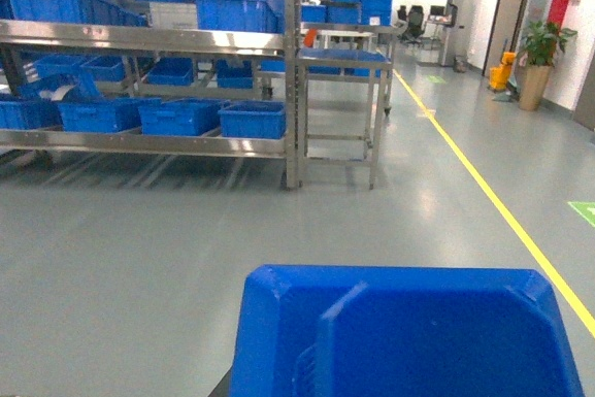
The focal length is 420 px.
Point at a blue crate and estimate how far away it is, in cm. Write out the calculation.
Pixel: (258, 121)
Endpoints: (221, 120), (285, 120)
Span in pixels = 285 - 221 = 64 px
Actual span: about 36.5 cm
Distance from the camera = focal length * actual span / span in pixels = 420 * 36.5 / 64 = 239.5 cm
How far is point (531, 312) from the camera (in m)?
0.061
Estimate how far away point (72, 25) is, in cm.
206.8
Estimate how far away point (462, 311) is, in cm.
6.2
